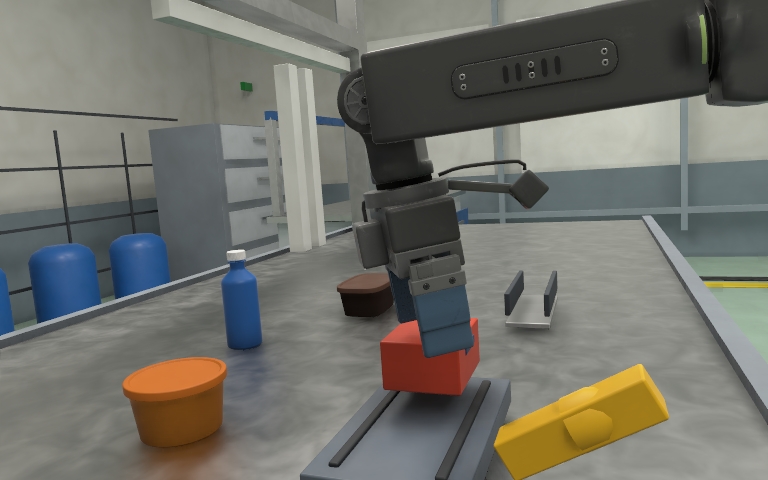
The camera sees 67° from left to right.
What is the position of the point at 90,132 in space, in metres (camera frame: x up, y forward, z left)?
(1.087, 5.833, 2.968)

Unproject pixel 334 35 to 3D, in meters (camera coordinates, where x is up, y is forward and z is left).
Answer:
(0.705, 1.988, 0.171)

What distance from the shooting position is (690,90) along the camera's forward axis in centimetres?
34.4

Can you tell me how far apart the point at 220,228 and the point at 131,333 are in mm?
4138

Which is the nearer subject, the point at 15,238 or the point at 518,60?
the point at 518,60

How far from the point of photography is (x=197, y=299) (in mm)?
1264

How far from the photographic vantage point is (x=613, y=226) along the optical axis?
1.982m

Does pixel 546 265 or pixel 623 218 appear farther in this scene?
pixel 623 218

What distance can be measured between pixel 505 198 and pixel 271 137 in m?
3.347

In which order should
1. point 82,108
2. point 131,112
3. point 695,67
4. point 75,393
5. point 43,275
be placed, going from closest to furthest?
point 695,67 → point 75,393 → point 43,275 → point 82,108 → point 131,112

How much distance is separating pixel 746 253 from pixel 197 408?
643.2cm

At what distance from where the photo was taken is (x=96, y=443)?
0.601 meters

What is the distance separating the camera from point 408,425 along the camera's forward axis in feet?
1.676

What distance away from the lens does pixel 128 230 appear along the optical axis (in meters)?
6.178

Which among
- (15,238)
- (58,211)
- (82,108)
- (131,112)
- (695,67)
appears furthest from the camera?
(131,112)

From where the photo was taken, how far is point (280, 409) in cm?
65.5

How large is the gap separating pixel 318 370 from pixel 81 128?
19.345 ft

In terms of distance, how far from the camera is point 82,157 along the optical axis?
18.825ft

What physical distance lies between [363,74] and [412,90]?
0.121 ft

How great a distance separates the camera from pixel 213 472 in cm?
52.6

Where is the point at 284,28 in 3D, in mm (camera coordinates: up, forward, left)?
(654, 1783, 307)

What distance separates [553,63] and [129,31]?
6.999m

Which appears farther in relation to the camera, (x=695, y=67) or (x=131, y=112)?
(x=131, y=112)
